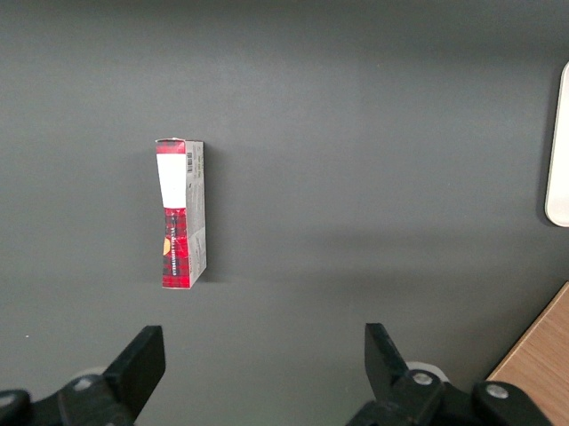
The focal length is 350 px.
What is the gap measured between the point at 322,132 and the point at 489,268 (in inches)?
13.93

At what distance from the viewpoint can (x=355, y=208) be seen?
0.543 meters

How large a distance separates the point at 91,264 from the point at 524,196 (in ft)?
2.302

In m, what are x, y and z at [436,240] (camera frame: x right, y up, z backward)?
(0.240, -0.036, -0.554)

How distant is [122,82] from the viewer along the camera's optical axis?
1.649 ft

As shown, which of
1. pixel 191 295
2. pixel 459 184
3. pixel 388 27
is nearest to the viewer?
pixel 388 27

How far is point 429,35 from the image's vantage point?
49.1cm

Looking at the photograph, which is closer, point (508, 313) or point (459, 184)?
point (459, 184)

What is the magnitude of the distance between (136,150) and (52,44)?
0.604 ft

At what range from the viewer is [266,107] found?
51.1cm

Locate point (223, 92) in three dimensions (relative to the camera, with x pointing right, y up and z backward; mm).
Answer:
(-93, 184, -506)

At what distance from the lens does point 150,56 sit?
1.627 ft

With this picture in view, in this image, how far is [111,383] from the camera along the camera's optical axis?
0.102 m

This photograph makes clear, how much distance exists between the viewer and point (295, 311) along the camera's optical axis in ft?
1.900

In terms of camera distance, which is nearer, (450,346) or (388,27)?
(388,27)

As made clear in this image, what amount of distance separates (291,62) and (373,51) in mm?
120

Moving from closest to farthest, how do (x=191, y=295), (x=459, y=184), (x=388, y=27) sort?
(x=388, y=27) → (x=459, y=184) → (x=191, y=295)

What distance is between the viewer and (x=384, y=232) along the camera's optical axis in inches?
21.69

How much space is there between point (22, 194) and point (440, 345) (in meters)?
0.728

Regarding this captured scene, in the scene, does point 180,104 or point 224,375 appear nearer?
point 180,104

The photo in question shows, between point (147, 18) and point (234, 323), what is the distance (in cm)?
48.6

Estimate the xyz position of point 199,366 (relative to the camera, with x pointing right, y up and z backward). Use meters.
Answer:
(-0.153, -0.261, -0.600)

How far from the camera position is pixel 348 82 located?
504mm
